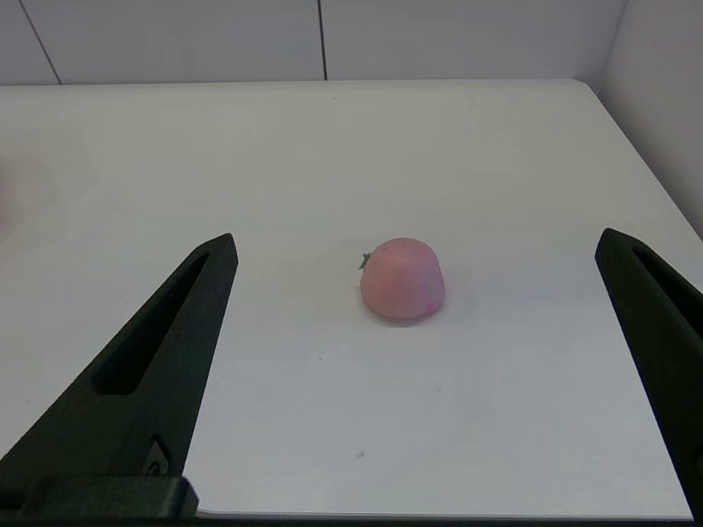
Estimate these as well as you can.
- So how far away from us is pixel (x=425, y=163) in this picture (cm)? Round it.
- approx. 48 cm
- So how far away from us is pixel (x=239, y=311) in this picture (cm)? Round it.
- approx. 34 cm
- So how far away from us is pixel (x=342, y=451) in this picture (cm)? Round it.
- approx. 26 cm
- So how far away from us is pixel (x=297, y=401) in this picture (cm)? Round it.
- approx. 28 cm
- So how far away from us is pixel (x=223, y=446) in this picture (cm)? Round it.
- approx. 27 cm
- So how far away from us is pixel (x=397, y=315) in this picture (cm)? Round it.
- approx. 31 cm
